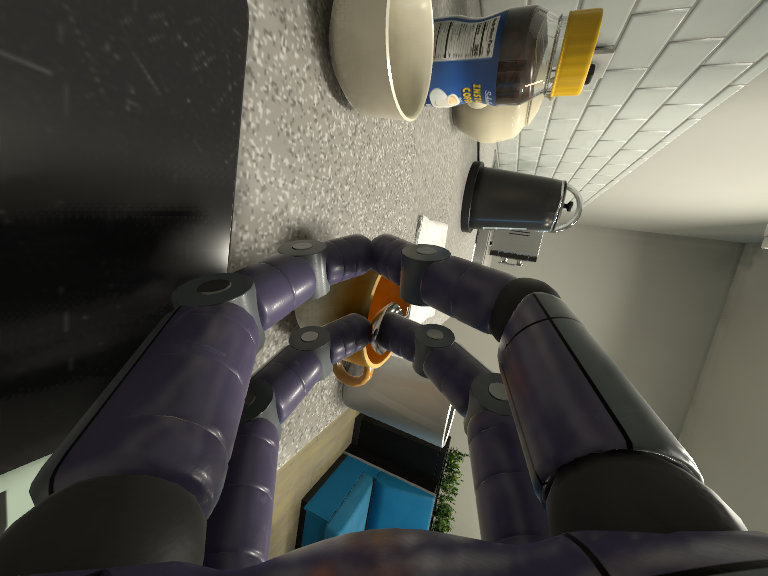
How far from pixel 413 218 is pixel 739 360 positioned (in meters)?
2.937

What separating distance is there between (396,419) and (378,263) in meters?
0.225

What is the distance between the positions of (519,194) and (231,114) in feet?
2.263

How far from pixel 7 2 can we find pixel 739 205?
7.122 feet

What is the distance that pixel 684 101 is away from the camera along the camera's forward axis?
2.212ft

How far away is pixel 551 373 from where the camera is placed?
0.189 ft

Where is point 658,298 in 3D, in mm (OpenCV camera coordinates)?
(2242, 86, 2443)

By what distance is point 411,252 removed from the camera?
0.116m

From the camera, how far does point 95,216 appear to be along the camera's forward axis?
94mm

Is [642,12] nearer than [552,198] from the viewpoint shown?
Yes

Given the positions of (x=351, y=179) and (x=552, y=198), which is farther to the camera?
(x=552, y=198)

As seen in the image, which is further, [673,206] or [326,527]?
[326,527]

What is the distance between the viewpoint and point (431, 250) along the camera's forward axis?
0.116 metres

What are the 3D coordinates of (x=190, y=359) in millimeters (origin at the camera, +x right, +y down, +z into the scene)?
(-37, 14, 58)

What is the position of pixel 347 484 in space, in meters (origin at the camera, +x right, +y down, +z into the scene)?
(-0.294, 1.583, 2.410)

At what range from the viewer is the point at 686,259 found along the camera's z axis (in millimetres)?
2357

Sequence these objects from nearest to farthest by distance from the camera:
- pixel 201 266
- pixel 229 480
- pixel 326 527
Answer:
pixel 229 480
pixel 201 266
pixel 326 527

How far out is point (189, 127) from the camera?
11.4 centimetres

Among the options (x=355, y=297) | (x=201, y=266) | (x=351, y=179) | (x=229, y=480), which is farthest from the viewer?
(x=351, y=179)

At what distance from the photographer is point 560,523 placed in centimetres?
4.2

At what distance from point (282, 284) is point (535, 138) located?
116.1 cm

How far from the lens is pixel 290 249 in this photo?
0.116 meters

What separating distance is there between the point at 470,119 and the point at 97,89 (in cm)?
48.6
